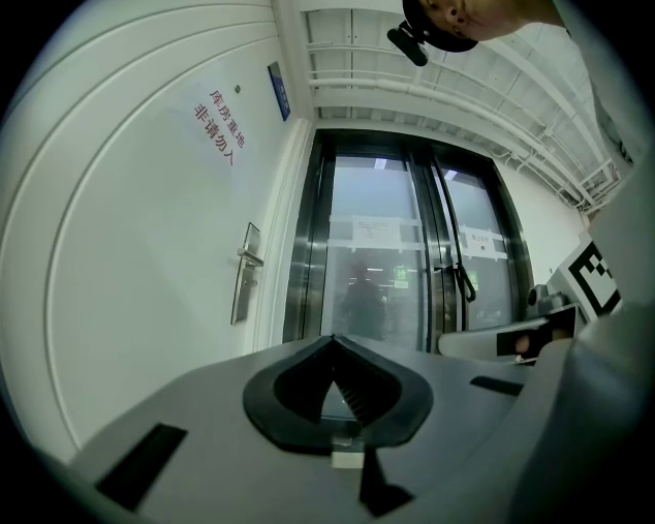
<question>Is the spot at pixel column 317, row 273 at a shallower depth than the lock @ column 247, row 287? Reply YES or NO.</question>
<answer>NO.</answer>
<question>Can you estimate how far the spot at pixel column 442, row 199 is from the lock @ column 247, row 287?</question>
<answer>134.9 cm.</answer>
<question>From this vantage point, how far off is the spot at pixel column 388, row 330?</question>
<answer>81.9 cm.</answer>
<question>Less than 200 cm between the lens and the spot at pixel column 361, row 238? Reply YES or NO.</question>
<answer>YES.</answer>
